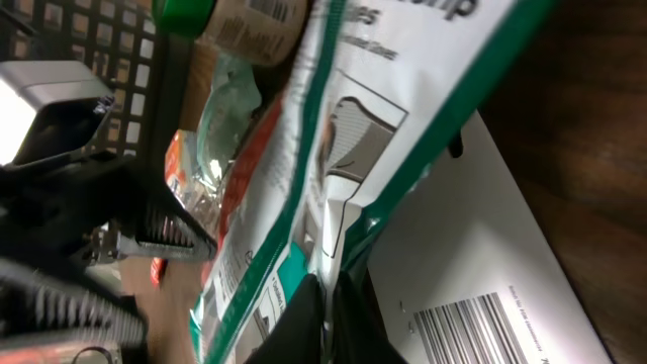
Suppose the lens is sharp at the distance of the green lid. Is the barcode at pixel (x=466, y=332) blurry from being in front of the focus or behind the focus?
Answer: In front of the focus.
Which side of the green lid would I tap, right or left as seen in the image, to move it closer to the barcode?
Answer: Left.
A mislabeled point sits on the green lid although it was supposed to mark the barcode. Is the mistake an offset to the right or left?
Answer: Left.
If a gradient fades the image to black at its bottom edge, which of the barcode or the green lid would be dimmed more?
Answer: The barcode.
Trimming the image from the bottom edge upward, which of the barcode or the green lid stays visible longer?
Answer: The green lid.
